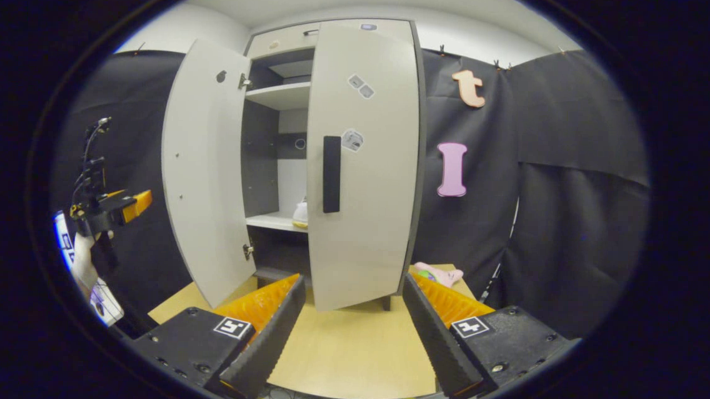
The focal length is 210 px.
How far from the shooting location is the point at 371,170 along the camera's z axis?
1.316 ft

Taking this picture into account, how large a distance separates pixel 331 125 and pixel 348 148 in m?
0.06

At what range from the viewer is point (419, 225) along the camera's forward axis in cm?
100.5

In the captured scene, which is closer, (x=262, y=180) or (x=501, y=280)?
(x=262, y=180)

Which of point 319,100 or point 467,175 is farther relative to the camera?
point 467,175

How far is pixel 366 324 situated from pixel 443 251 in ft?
2.31

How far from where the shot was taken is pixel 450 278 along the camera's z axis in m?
0.73

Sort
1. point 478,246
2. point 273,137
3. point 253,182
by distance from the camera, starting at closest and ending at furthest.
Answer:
1. point 253,182
2. point 273,137
3. point 478,246

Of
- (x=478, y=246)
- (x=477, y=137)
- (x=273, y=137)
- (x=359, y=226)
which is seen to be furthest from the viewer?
(x=478, y=246)

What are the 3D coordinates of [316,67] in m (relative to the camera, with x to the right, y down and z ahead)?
(-0.072, -0.290, 0.301)

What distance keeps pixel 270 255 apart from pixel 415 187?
0.59m

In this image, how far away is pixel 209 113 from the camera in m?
0.33

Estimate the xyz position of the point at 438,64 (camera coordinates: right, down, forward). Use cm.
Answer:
(48.6, -88.0, 81.1)

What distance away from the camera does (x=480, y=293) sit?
1.05 meters

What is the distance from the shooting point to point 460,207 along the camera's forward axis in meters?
0.96

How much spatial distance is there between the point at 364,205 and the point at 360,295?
0.28 metres

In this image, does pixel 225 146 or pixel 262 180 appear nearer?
pixel 225 146

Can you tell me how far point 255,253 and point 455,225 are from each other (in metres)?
0.97

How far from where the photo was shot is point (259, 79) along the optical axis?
0.49 metres

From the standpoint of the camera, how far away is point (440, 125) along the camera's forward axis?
35.10 inches

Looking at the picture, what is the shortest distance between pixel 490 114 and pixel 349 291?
1165 millimetres

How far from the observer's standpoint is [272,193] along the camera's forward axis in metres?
0.75

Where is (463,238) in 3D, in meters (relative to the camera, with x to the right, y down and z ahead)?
(0.611, 0.245, 0.988)
